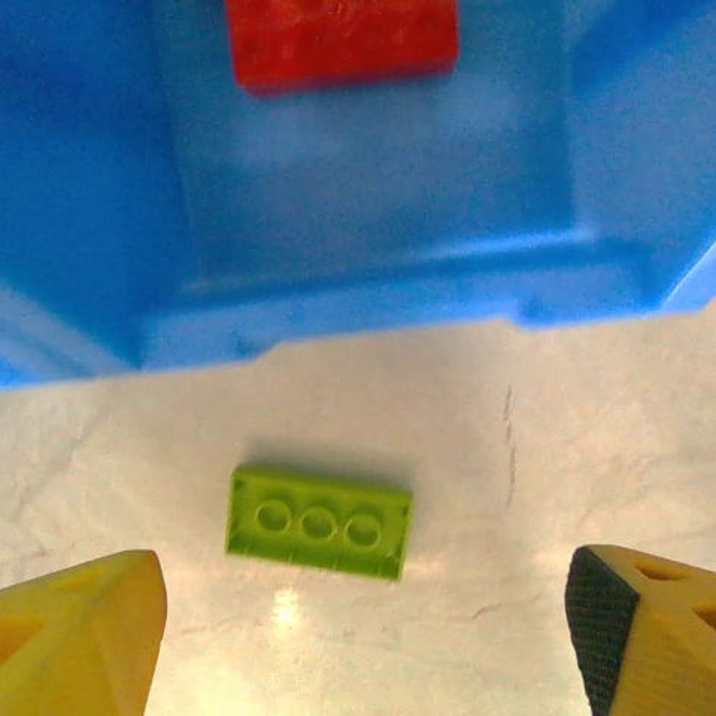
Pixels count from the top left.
Q1. Bucketing x into two bins where bin 0 is the right half, which does the part of the blue tray at (103, 212) fall in, column 0 or column 1?
A. column 1
B. column 0
A1. A

Q2. Which is safer from a crop that removes the bottom part of the photo, the lime green lego at (293, 518) or the red lego at (293, 45)?
A. the lime green lego
B. the red lego
A2. B

